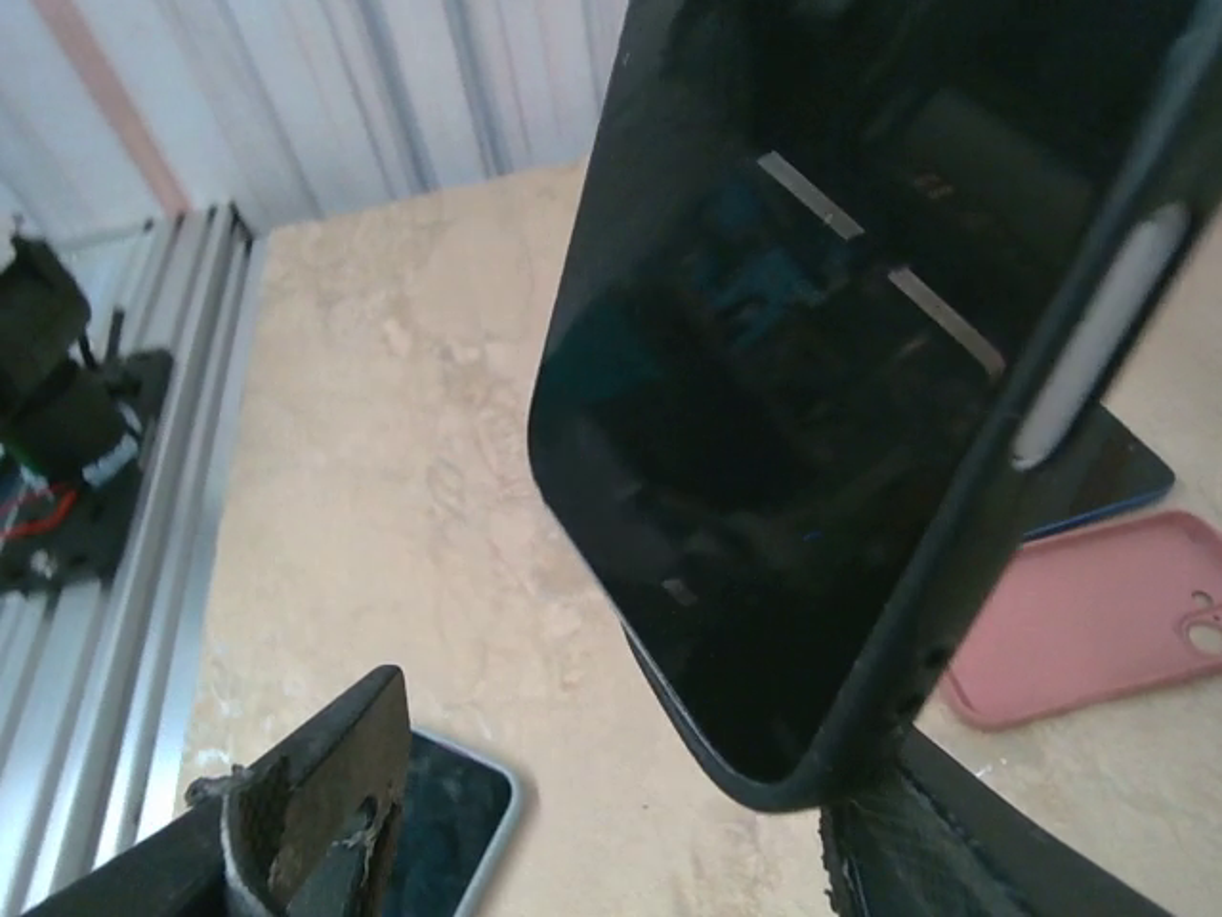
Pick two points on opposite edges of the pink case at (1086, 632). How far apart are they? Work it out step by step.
Actual span ≈ 7.8 cm
Opposite edges: (1061, 537), (1104, 700)
Apparent span = sqrt((1104 - 1061)^2 + (700 - 537)^2) = 169 px
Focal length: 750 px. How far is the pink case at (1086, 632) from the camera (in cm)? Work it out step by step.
Distance from the camera = focal length * actual span / apparent span = 750 * 7.8 / 169 = 34.6 cm
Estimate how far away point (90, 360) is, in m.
0.50
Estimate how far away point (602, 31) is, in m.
0.66
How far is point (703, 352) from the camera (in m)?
0.08
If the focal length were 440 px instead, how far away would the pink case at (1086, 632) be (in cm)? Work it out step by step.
Distance from the camera = focal length * actual span / apparent span = 440 * 7.8 / 169 = 20.3 cm
